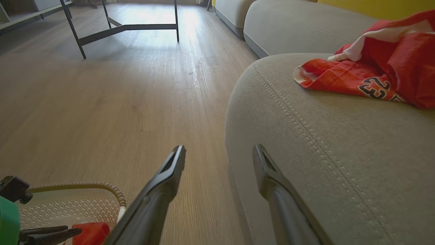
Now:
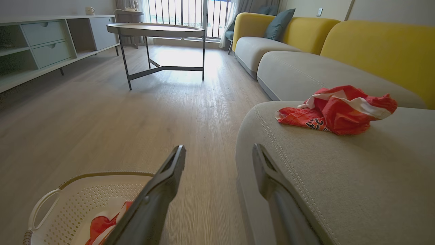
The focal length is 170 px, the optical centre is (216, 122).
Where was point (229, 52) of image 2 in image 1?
[209, 8]
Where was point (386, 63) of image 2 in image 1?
[399, 9]
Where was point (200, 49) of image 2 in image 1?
[173, 5]
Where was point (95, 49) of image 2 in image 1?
[36, 9]
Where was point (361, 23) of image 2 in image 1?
out of view
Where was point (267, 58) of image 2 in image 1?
[255, 7]
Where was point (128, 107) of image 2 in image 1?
[80, 80]
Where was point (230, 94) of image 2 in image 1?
[213, 57]
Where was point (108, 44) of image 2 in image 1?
[54, 2]
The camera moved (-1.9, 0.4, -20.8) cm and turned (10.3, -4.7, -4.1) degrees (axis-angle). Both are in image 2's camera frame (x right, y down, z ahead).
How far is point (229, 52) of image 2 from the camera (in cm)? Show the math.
In image 1: (209, 8)
Lens distortion: small
With the camera's turn undone = (209, 8) rotated by (-10.3, 4.7, 4.1) degrees = (229, 48)
Disparity in y = 48 - 52 = -4 px, too small to triangulate
Estimated depth ≈ 321.6 cm
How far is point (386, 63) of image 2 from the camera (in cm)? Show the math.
In image 1: (399, 9)
Lens distortion: too large to triangulate
Estimated depth ≈ 102.6 cm
